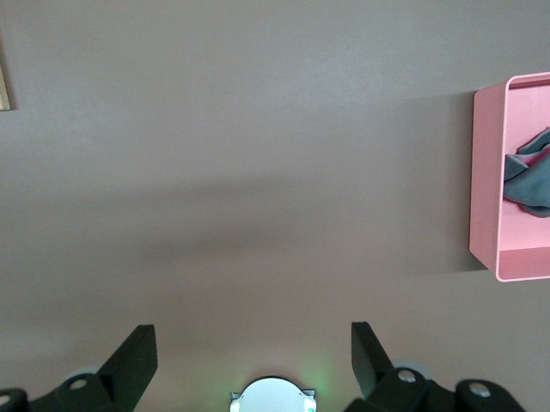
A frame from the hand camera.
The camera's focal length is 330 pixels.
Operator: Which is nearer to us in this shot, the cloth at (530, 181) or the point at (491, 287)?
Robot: The cloth at (530, 181)
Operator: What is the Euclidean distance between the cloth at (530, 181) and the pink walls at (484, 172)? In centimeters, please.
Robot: ~7.9 centimeters
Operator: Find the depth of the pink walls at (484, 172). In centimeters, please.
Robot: ~55.0 centimeters
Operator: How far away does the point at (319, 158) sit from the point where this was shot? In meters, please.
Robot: ~0.597 meters
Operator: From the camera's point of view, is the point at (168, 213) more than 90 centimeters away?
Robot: No
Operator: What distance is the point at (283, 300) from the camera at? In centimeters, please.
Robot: ~66.3 centimeters
